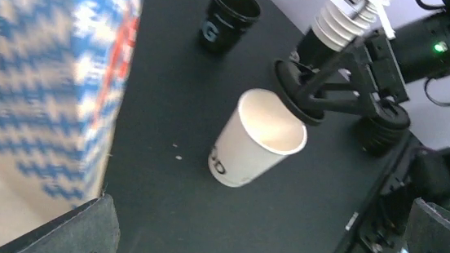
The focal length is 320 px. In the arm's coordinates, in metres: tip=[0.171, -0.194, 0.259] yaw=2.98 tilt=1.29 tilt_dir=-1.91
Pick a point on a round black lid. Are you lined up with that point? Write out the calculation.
Round black lid: at (294, 95)
Going straight down, the gripper lands: below the image
Offset right in the image ≈ 0.094 m
Offset up in the image ≈ 0.197 m
Image right, in the arm's axes = (cos(yaw), sin(yaw)) = (cos(2.98), sin(2.98)) = (-0.987, 0.161)
Image up, in the arm's axes = (-sin(yaw), cos(yaw)) = (-0.161, -0.987)
Move = offset right × image right + offset up × image up = 0.094 × (-0.987, 0.161) + 0.197 × (-0.161, -0.987) = (-0.124, -0.179) m
Goal = tip + move = (0.171, -0.194) + (-0.124, -0.179) = (0.047, -0.373) m
Distance to move = √((-0.124)² + (-0.179)²) = 0.218 m
Lined up (within 0.02 m)? 0.218 ≥ 0.02, so no
